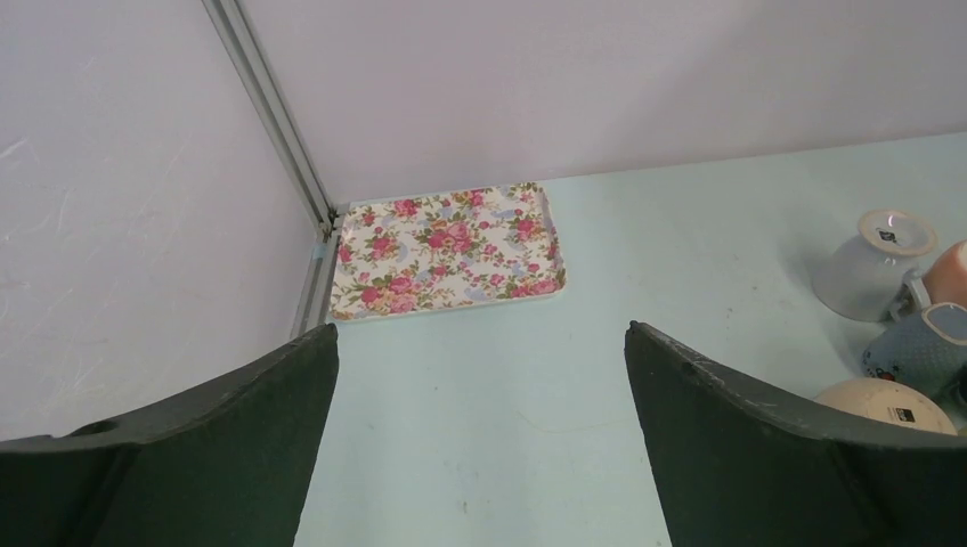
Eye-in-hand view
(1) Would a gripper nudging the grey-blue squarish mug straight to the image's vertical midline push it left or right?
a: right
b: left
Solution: b
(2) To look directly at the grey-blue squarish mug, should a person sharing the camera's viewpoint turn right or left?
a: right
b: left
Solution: a
